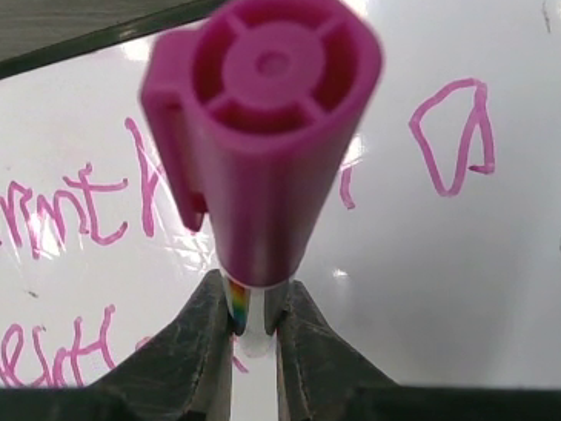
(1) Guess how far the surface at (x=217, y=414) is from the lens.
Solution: ~3 in
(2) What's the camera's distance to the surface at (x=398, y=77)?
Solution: ~6 in
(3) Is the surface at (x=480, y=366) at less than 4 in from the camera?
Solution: no
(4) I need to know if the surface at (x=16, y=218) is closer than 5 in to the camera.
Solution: no
